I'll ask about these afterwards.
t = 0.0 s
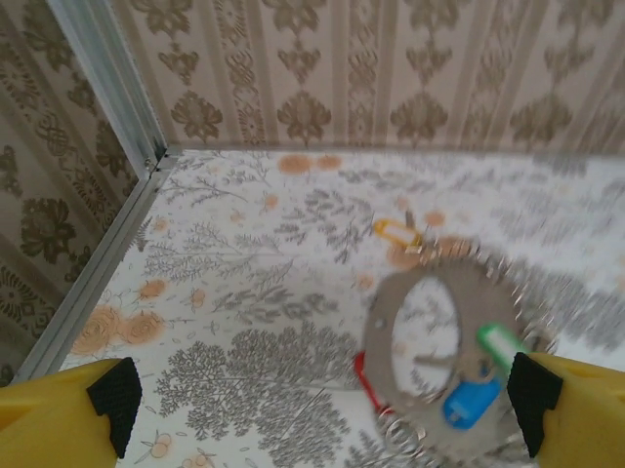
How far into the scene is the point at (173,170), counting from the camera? 0.461 m
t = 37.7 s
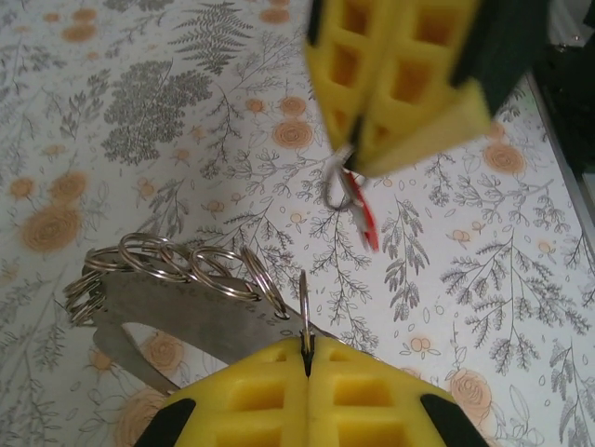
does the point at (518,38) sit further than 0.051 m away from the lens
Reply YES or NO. YES
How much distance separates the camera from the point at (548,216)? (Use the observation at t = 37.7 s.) 0.307 m
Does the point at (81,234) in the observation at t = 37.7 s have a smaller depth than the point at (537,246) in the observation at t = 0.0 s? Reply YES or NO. YES
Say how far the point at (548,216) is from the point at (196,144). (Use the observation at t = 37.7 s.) 0.318 m
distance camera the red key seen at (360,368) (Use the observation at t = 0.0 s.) 0.284 m
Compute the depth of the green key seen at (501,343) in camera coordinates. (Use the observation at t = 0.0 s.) 0.288 m
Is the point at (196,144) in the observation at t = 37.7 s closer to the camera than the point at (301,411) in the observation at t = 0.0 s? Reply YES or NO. NO
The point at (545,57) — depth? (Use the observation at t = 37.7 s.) 0.423 m
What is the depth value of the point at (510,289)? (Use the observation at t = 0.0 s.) 0.322 m
